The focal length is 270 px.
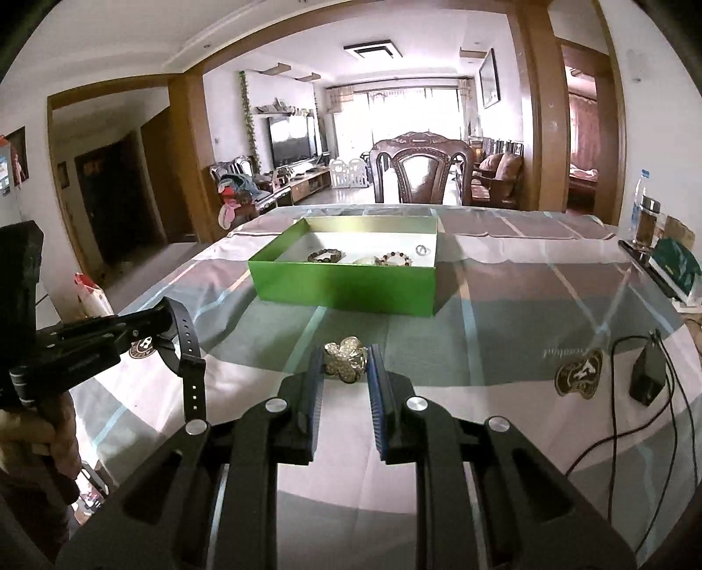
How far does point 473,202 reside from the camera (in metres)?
2.235

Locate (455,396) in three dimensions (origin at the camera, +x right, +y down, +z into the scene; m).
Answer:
(0.107, 0.110, 0.235)

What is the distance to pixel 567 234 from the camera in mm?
515

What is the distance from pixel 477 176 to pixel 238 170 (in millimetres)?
3064

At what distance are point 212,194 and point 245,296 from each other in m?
3.186

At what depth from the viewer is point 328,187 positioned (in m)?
4.987

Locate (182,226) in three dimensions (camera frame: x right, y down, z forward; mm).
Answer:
(-2438, -875, 3410)

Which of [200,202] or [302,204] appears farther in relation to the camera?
[302,204]

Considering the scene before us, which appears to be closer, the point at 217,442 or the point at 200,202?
the point at 217,442

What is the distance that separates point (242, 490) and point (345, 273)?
30.8 centimetres

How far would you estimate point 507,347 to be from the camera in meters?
0.273

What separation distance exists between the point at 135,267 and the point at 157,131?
1982 mm

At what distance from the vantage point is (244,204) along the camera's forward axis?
9.734ft

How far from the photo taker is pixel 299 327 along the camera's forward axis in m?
0.359

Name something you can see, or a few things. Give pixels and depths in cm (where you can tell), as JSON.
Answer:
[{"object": "green box", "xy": [346, 280], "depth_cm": 35.1}, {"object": "gold flower brooch", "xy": [345, 360]}]

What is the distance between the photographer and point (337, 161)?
15.842 feet

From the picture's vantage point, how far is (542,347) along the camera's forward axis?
0.847ft

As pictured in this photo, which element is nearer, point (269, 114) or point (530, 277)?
point (530, 277)
